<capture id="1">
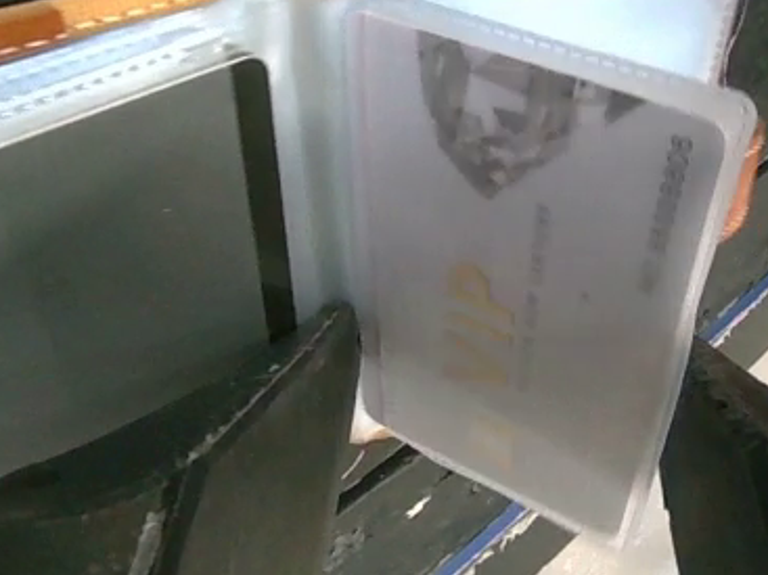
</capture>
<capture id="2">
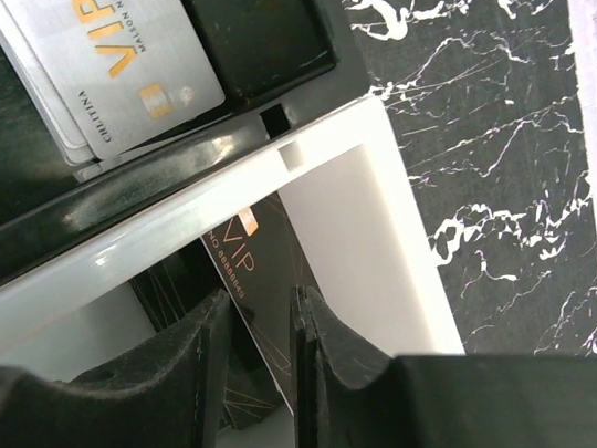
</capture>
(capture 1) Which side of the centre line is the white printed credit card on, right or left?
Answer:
right
